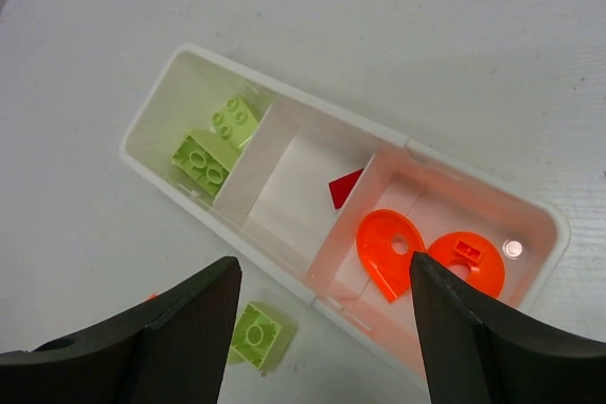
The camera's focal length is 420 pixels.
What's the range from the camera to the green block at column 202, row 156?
Approximately 11.5 in
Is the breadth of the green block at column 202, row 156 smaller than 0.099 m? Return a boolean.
True
